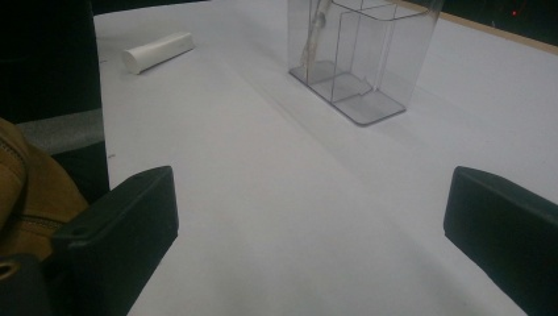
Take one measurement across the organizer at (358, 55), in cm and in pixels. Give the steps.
Real size ≈ 13.3 cm
Edge pixels: (288, 63), (423, 63)
Apparent size = 423 − 288 = 135 px
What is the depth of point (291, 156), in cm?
21.9
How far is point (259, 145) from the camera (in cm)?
22.9
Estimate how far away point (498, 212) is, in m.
0.071
